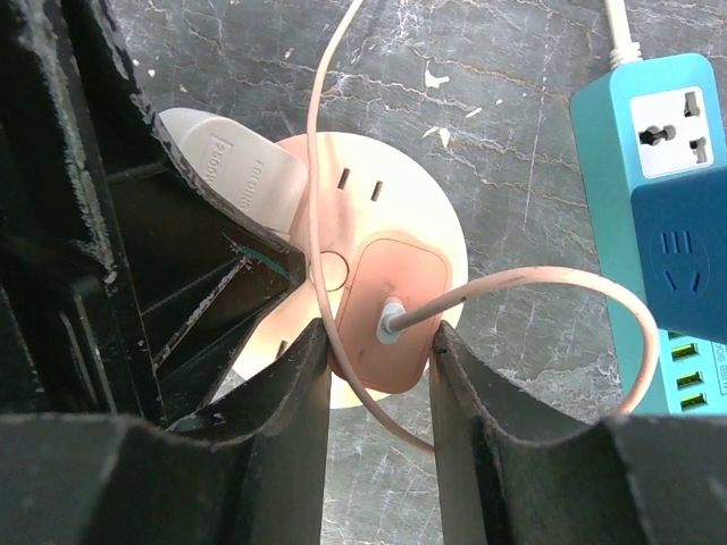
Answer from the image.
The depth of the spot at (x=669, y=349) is 19.6 cm.
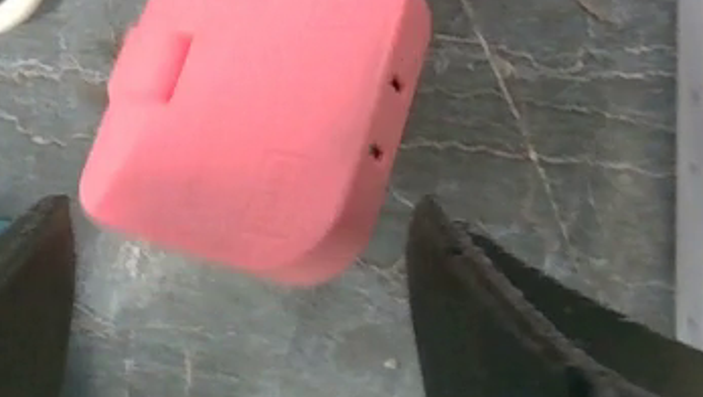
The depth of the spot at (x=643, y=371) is 8.1 cm.
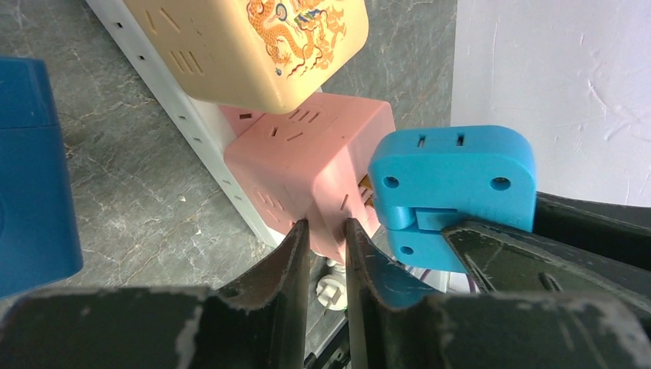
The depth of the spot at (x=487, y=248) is 12.4 cm.
